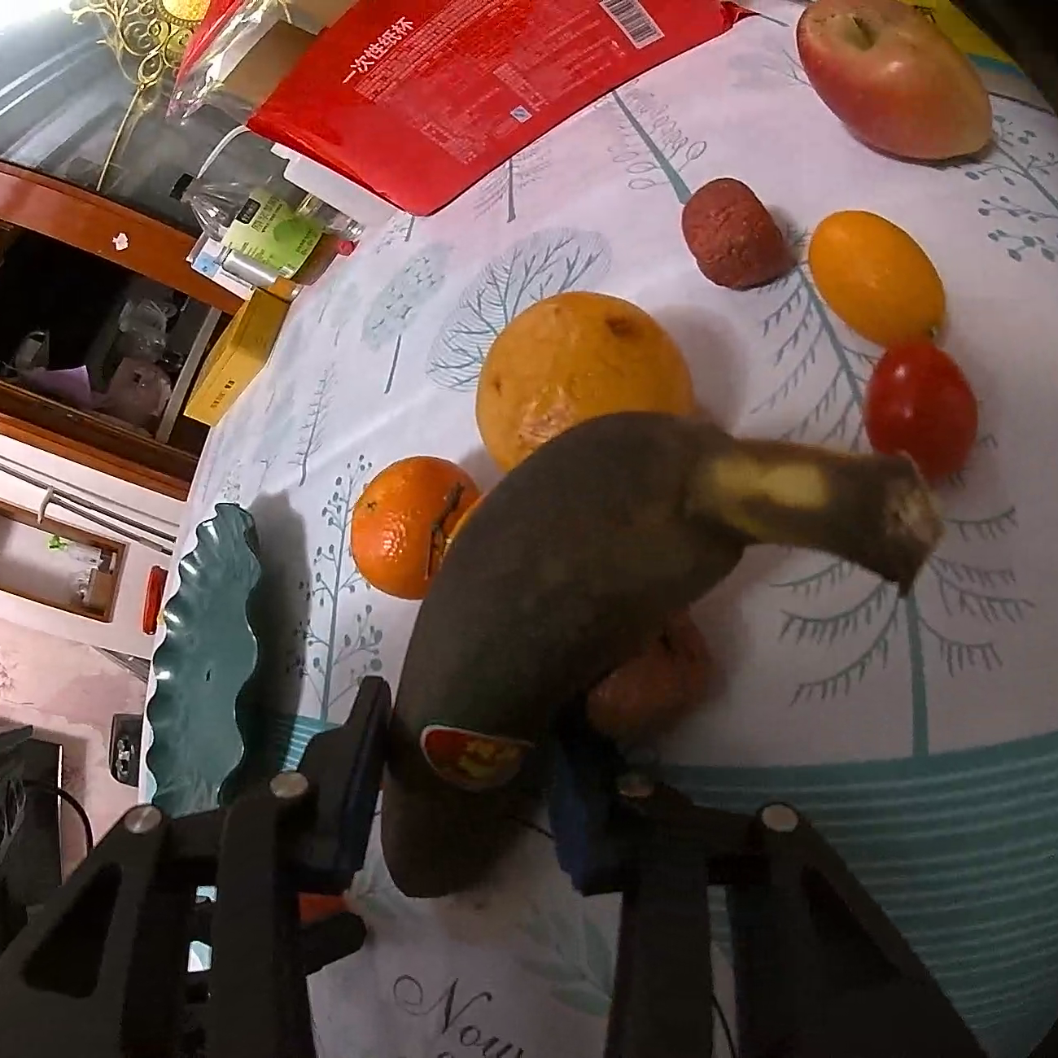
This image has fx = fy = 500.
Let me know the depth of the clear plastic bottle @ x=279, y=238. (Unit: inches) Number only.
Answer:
15.8
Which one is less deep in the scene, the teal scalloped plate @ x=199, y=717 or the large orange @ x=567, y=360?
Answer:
large orange
